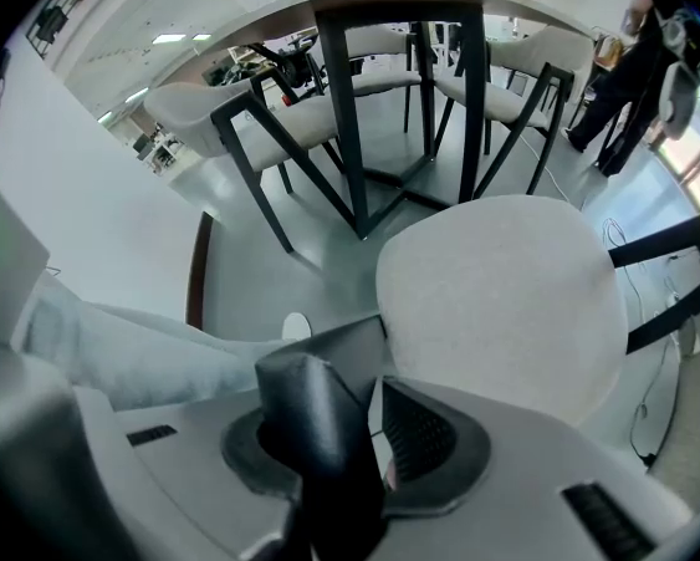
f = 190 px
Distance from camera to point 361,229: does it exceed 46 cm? Yes
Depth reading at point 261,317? Depth: 78.8 cm.
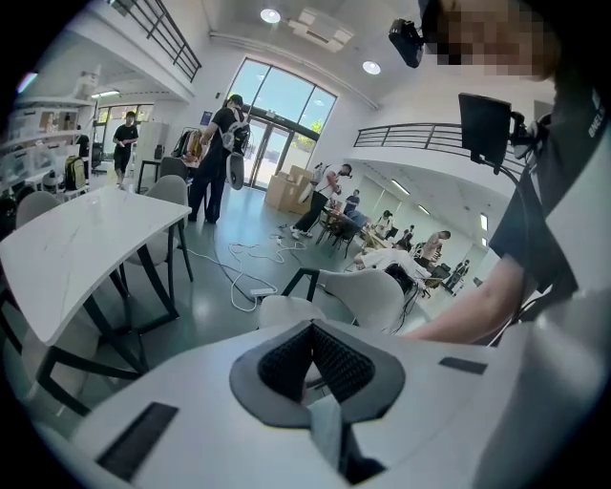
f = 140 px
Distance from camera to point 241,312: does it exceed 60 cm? Yes
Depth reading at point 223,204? Depth: 253.5 cm.
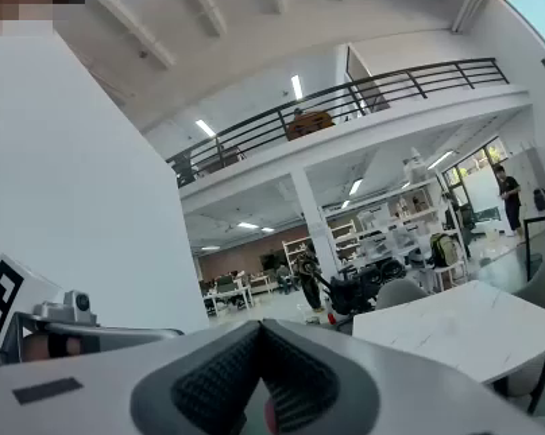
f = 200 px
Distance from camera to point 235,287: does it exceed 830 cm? No
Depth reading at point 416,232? Depth: 257.6 cm.
